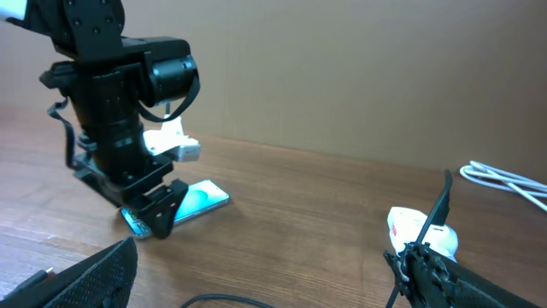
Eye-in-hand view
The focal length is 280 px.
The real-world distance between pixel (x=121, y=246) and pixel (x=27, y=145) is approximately 0.63 m.
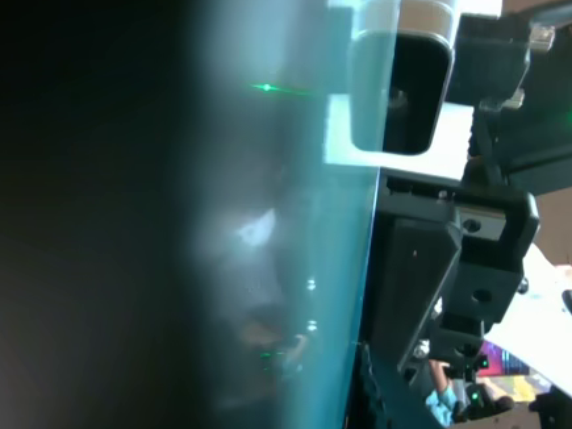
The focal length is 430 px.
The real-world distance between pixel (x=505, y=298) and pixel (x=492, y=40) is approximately 0.09 m.
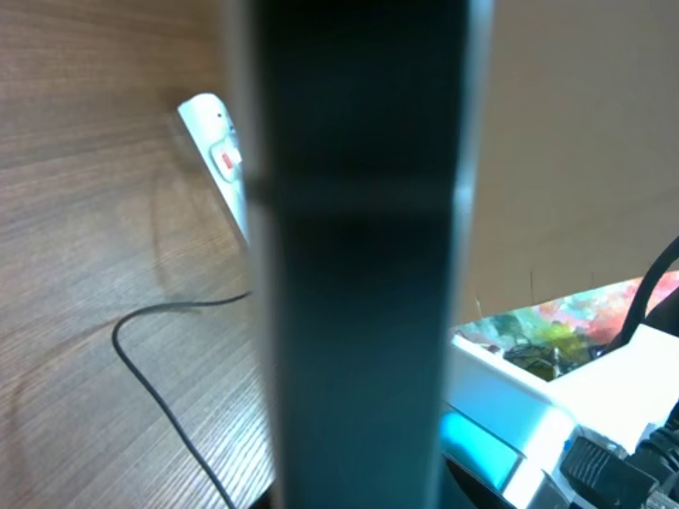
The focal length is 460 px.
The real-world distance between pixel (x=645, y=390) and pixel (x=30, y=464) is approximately 0.38 m.
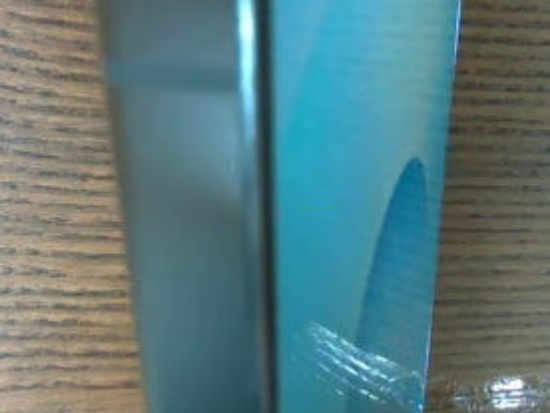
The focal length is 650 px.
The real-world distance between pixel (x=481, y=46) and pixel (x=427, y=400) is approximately 0.06 m.
